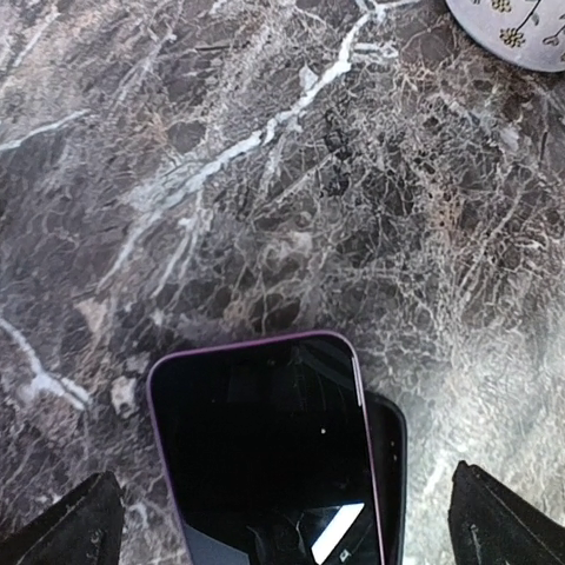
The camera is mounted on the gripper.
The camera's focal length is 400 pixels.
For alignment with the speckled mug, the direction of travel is right.
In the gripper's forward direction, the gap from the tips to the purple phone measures 3.5 centimetres.
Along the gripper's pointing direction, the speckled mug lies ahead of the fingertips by 10.1 centimetres.
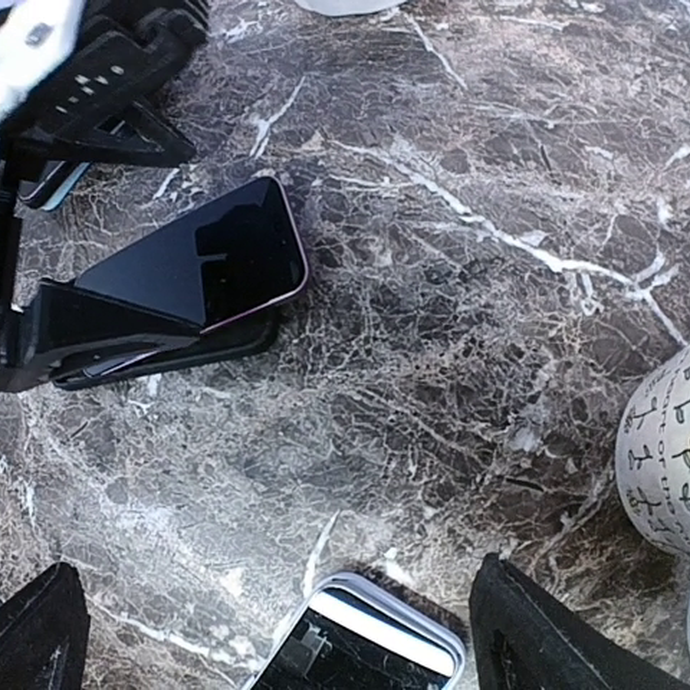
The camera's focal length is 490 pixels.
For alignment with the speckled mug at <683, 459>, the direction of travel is right.
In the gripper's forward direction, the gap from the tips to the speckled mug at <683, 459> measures 1.6 centimetres.
